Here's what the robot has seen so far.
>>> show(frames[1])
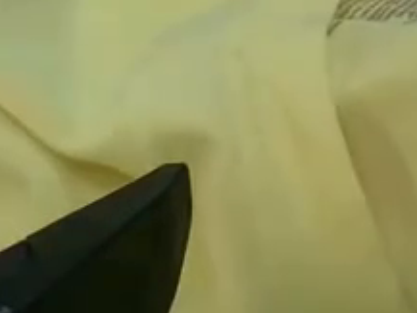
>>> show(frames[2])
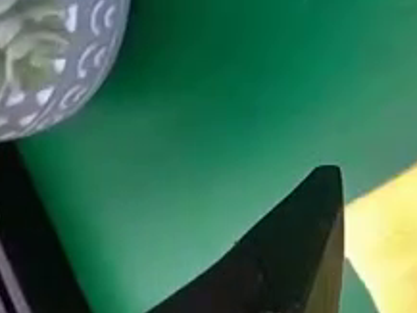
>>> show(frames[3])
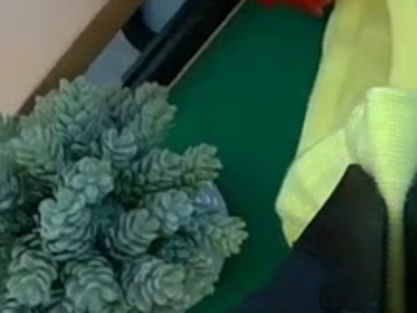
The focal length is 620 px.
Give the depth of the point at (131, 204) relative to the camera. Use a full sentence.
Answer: In camera coordinates, the point at (131, 204) has a depth of 29.1 centimetres.
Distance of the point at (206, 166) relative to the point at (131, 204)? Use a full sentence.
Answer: In the real scene, the point at (131, 204) and the point at (206, 166) are separated by 3.7 centimetres, point to point.
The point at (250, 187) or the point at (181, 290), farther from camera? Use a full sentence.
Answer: In this photo, of the point at (250, 187) and the point at (181, 290), the more distant one is the point at (250, 187).
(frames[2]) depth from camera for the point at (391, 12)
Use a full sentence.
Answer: The camera sees the point at (391, 12) at a depth of 13.2 centimetres.
